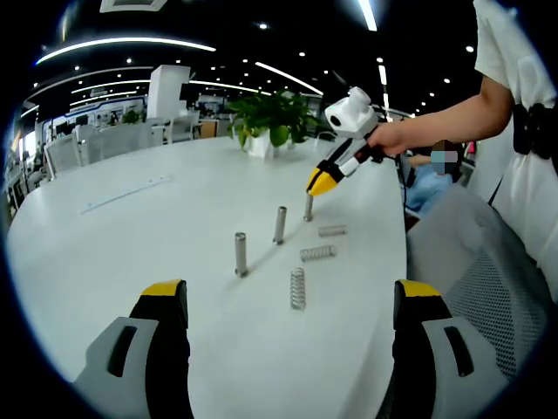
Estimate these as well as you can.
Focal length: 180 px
[request] From the camera's point of view, how much farther is the spot at pixel <395, 148> than the spot at pixel <398, 271> in inches?
[reply] 1.7 inches
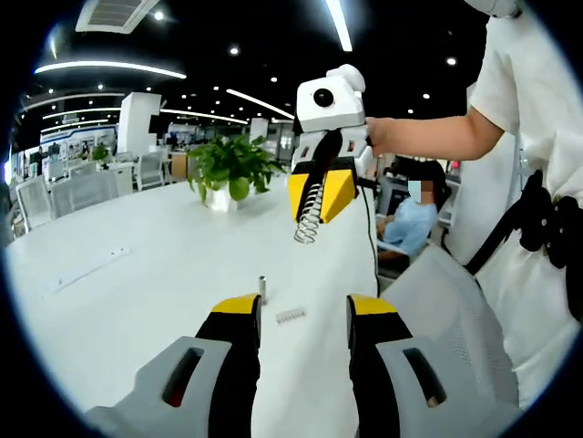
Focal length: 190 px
[request] From the camera's point of view, how much farther is the spot at pixel <144, 139> than the spot at pixel <141, 237> in inches?
[reply] 133.8 inches
